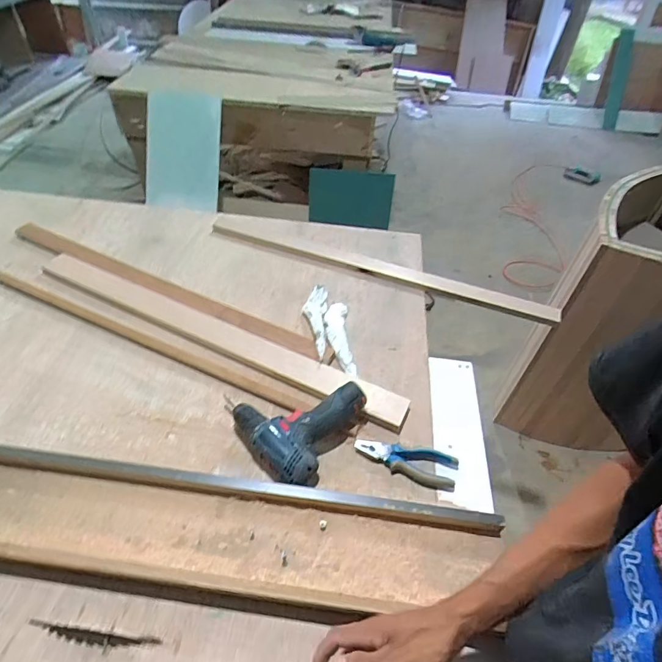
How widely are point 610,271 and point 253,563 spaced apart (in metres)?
1.072

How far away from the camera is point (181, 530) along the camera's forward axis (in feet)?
1.914

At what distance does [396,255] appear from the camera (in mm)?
1063

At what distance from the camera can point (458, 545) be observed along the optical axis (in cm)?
58.8

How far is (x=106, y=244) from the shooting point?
3.426 feet

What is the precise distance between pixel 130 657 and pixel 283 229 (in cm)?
88.1

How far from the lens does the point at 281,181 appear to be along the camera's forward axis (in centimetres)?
254.5

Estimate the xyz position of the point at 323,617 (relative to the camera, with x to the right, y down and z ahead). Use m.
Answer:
(-0.009, 0.359, 0.541)

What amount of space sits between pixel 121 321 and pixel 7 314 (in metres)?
0.235

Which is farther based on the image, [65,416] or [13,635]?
[65,416]

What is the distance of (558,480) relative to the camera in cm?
147.9

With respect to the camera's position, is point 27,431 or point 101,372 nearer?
point 27,431

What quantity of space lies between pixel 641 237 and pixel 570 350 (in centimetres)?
45.6

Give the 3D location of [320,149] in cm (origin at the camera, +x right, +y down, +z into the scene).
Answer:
(-4.4, -78.8, 187.3)

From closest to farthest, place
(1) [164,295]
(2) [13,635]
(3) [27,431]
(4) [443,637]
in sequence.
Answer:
(4) [443,637]
(2) [13,635]
(3) [27,431]
(1) [164,295]

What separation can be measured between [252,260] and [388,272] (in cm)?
31.9

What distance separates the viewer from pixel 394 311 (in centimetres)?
91.9

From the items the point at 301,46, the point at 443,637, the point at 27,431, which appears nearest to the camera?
the point at 443,637

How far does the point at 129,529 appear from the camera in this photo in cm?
58.4

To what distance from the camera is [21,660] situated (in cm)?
48.7

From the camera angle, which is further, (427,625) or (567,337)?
(567,337)

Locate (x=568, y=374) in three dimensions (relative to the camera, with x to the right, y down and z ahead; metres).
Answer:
(0.777, 0.141, 1.410)

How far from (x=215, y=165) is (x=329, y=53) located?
75.7cm
